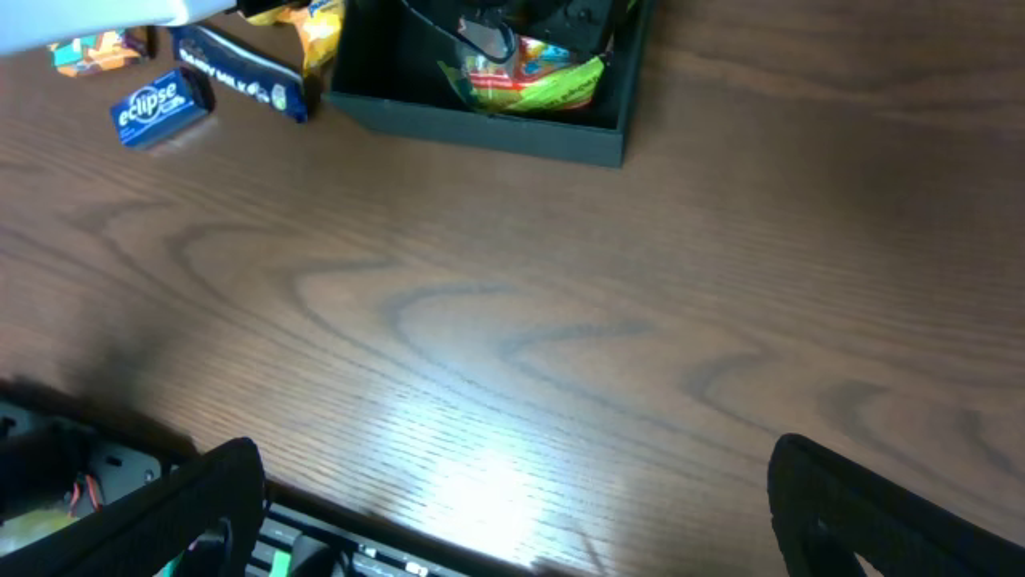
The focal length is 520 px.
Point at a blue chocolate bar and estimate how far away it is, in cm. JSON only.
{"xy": [165, 104], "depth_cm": 43.2}
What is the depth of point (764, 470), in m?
0.358
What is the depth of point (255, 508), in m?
0.094
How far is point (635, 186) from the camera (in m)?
0.382
